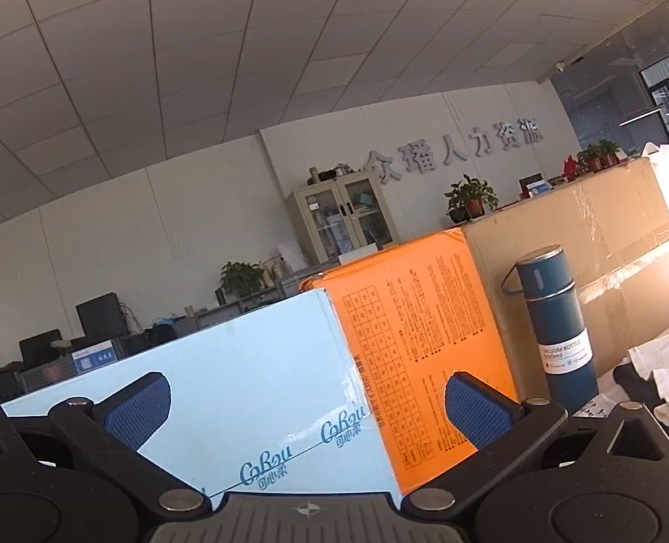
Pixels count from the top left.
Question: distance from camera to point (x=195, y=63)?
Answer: 98.5 in.

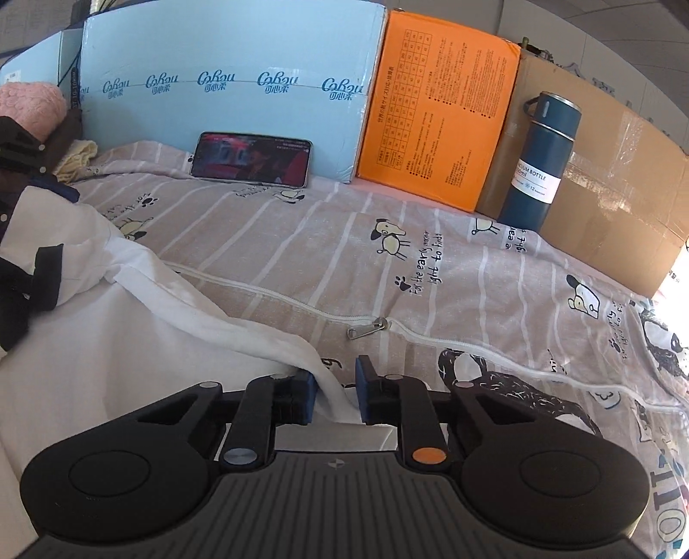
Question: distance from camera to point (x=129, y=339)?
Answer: 5.7 in.

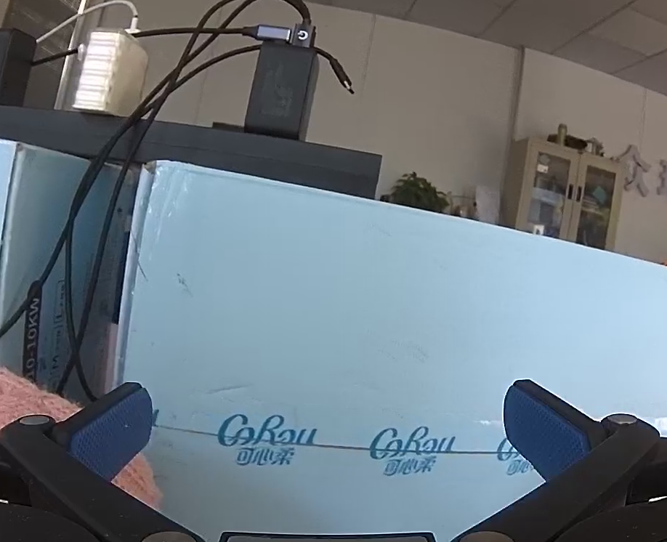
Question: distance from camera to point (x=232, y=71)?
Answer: 148.8 in.

